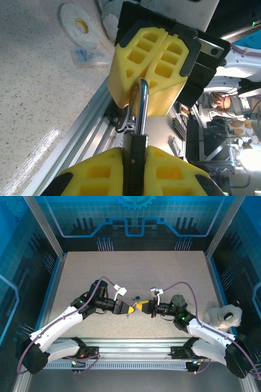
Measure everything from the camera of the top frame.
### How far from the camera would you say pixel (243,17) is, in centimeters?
16.6 cm.

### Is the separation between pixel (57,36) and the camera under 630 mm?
Yep.

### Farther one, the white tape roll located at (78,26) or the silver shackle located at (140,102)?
The white tape roll.

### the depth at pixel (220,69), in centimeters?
29.6 cm.

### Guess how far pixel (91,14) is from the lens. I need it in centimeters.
48.2 cm.

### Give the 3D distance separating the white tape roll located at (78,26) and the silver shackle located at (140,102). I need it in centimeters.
41.6 cm.

